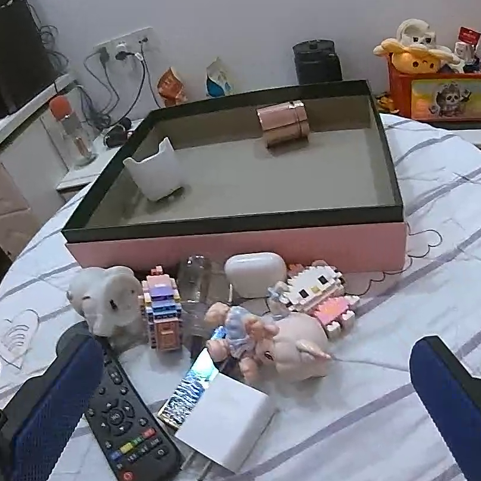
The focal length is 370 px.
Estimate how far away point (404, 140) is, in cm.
36.6
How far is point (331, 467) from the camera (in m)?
0.165
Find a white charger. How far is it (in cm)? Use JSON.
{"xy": [228, 419], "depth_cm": 18.5}
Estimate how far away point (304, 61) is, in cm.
98.6
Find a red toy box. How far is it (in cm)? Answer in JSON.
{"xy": [443, 89], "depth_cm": 87.6}
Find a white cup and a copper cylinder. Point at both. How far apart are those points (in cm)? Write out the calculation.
White cup: pixel (154, 174), depth: about 36.0 cm
Copper cylinder: pixel (283, 124), depth: about 38.5 cm
Gap in the image plane: about 14.5 cm
Depth gap = 38.5 - 36.0 = 2.5 cm
Straight-line distance = sqrt(gap in the image plane^2 + depth gap^2) = sqrt(14.5^2 + 2.5^2) = 14.7 cm
